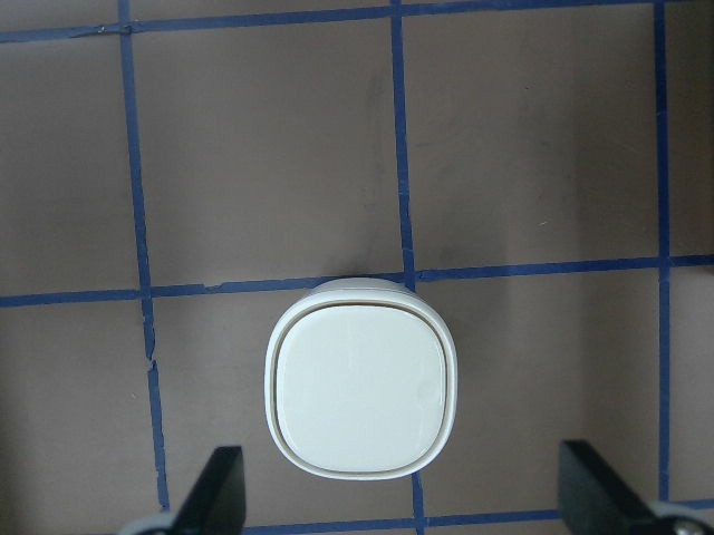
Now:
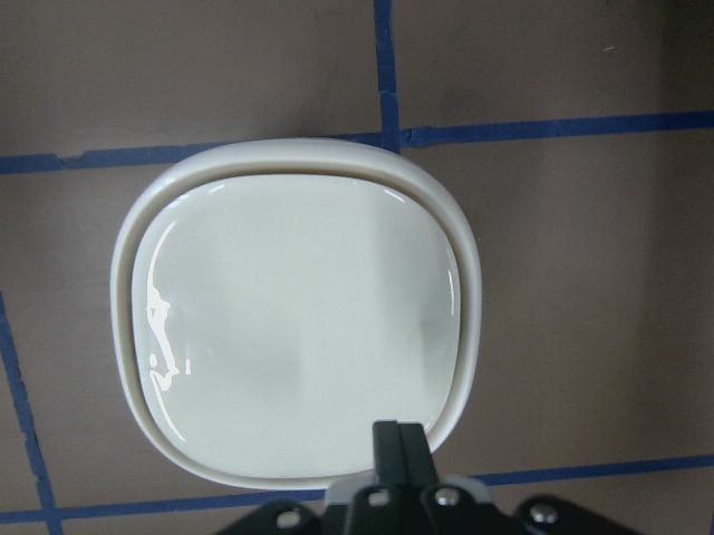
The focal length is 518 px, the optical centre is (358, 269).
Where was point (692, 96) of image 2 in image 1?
[599, 250]
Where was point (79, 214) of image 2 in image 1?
[214, 321]
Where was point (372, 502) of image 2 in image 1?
on the gripper
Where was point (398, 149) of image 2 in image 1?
[414, 284]
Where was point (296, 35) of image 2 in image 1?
[352, 217]
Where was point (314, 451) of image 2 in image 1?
[367, 458]
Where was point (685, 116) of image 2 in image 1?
[596, 263]
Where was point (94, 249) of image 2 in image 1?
[220, 343]
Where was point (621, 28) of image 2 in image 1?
[549, 211]
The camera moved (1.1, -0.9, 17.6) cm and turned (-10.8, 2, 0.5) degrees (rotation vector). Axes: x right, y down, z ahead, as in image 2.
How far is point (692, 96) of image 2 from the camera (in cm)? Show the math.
Same point in image 1: (599, 250)
Lens distortion: small
Without the rotation = (599, 250) rotated by (10.8, -2, -0.5) degrees = (582, 149)
Disparity in x = 582 − 692 = -110 px
Pixels from centre = 582 − 358 = 224 px
Depth = (focal length × move right − pixels from centre × move ahead) ÷ disparity = (518 × 1.1 − 224 × 17.6) ÷ (-110) = (569.8 − 3942.4) ÷ (-110) = -3372.6 ÷ (-110) = 30.7 cm
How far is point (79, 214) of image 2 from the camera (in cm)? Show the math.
Same point in image 1: (214, 321)
Lens distortion: small
Without the rotation = (214, 321) rotated by (10.8, -2, -0.5) degrees = (195, 224)
Disparity in x = 195 − 79 = 116 px
Pixels from centre = 195 − 358 = -163 px
Depth = (focal length × move right − pixels from centre × move ahead) ÷ disparity = (518 × 1.1 − (-163) × 17.6) ÷ 116 = (569.8 − (-2868.8)) ÷ 116 = 3438.6 ÷ 116 = 29.6 cm
